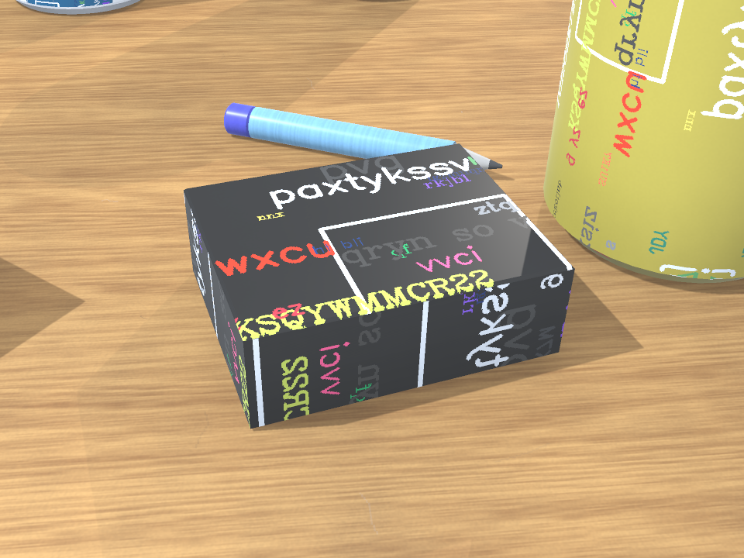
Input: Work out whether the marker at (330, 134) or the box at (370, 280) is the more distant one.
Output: The marker, by depth.
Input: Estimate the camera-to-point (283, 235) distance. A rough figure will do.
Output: About 24cm from the camera.
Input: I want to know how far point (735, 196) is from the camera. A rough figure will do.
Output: The depth is 25cm.
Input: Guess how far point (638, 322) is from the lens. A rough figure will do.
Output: Close to 26cm.
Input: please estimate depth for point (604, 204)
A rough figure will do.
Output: It's roughly 27cm from the lens.
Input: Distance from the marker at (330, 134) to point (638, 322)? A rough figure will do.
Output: Looks like 13cm.
